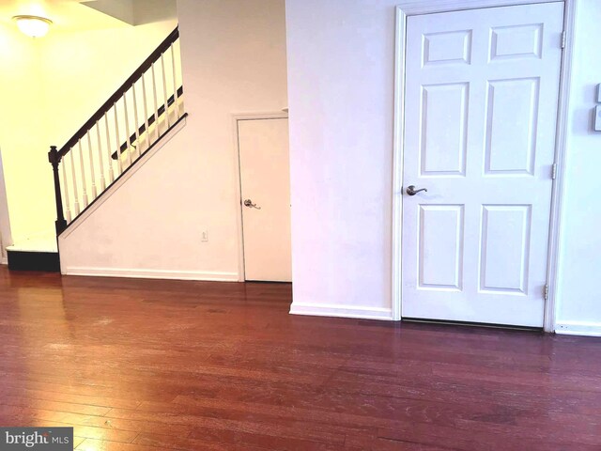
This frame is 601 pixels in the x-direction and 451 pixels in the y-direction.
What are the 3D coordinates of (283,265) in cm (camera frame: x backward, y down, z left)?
(-411, 42, 18)

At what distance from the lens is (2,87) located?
4.92 meters

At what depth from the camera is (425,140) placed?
273 cm

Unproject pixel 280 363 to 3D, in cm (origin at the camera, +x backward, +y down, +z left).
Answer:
(-239, 85, 12)

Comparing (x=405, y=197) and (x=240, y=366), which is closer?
(x=240, y=366)

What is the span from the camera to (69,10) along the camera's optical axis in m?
4.40

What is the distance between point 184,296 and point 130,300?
49 cm

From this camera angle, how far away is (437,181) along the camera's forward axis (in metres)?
2.75

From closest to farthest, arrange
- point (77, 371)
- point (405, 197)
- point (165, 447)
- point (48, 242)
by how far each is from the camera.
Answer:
1. point (165, 447)
2. point (77, 371)
3. point (405, 197)
4. point (48, 242)

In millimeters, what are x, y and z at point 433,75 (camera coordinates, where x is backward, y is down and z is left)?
(-2654, -1029, -913)

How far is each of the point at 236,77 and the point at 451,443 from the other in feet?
11.7

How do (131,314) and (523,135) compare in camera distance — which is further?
(131,314)

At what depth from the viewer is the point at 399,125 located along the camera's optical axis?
2.75 m

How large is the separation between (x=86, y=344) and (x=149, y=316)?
0.57m

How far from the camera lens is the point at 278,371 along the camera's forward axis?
2289 mm

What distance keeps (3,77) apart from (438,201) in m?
5.51

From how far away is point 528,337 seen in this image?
2652 millimetres

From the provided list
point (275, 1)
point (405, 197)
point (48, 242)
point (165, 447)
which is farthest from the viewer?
point (48, 242)

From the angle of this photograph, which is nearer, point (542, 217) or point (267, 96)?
point (542, 217)

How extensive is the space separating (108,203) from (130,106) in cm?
144

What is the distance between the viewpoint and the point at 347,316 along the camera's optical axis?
307 centimetres

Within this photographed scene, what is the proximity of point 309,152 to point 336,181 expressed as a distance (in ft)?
1.00

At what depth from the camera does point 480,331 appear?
2770 mm
